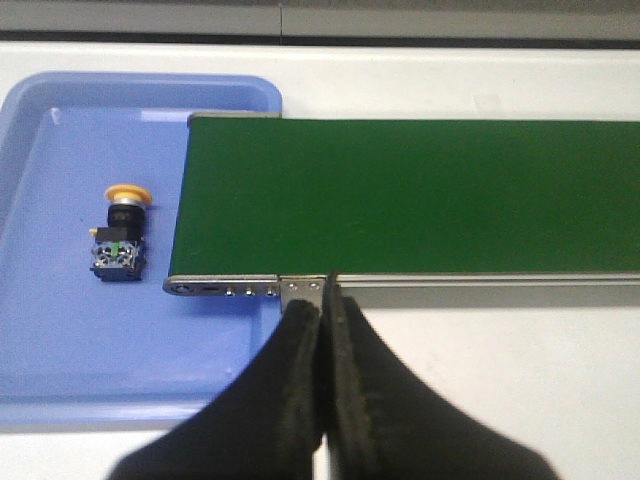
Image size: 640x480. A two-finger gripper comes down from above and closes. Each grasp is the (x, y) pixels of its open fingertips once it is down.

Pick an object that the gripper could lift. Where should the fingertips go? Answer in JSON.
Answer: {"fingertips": [[86, 239], [160, 239]]}

